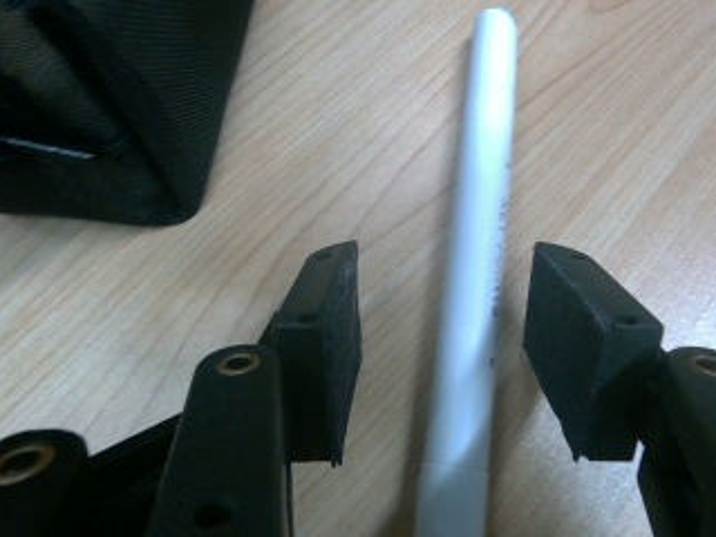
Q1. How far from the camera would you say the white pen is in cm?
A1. 10.4 centimetres

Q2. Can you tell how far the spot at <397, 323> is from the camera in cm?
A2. 11.1 centimetres

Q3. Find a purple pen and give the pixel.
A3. no purple pen in this image

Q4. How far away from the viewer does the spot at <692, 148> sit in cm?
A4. 12.2 centimetres

